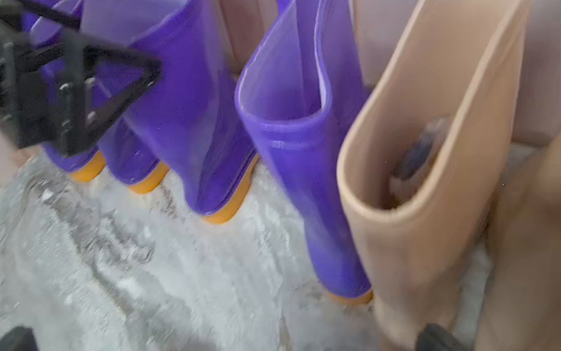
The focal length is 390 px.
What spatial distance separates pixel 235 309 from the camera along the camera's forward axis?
1.396 ft

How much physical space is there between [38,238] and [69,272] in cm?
9.2

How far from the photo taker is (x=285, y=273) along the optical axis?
435 mm

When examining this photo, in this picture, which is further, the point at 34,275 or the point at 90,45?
the point at 34,275

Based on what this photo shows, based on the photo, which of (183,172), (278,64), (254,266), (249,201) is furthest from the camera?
(249,201)

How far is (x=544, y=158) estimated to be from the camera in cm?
24.2

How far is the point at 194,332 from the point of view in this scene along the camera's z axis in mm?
421

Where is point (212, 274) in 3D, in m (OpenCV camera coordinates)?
(-0.080, 0.102, 0.452)

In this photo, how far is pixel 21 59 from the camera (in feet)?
0.619

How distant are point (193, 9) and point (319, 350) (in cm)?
30.3

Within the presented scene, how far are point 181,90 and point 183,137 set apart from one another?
51mm

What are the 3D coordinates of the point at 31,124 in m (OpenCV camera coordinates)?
(-0.138, -0.026, 0.200)

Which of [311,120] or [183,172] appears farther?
[183,172]

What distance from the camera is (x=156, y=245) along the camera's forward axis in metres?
0.489

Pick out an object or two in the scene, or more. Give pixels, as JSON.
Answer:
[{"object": "lone purple boot", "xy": [302, 96]}, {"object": "beige boot", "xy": [436, 120]}]

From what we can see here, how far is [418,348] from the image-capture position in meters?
0.099

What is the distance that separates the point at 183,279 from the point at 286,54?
307 mm

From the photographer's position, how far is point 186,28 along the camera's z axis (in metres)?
0.276
